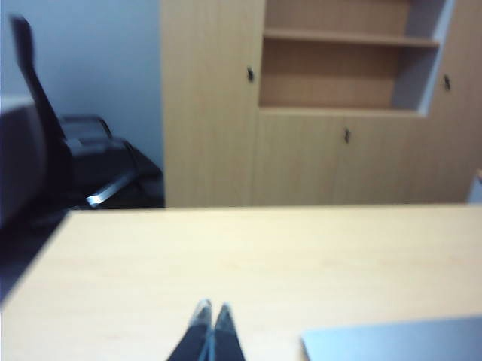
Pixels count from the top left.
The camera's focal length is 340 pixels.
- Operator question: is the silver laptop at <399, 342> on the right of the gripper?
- Yes
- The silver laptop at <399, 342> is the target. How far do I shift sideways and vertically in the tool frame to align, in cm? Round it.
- 19 cm to the right, 28 cm down
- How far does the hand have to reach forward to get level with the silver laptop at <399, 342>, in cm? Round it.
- 20 cm
